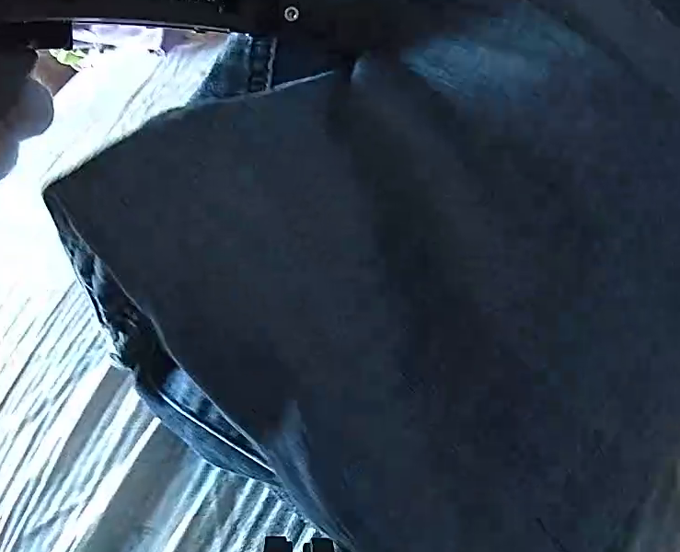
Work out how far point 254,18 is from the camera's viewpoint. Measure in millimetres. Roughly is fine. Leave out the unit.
164

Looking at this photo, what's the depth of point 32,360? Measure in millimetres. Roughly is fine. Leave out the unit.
299

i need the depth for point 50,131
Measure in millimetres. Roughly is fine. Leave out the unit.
533

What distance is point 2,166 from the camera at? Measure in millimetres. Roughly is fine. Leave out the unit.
155

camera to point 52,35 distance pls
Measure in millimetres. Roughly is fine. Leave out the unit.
137

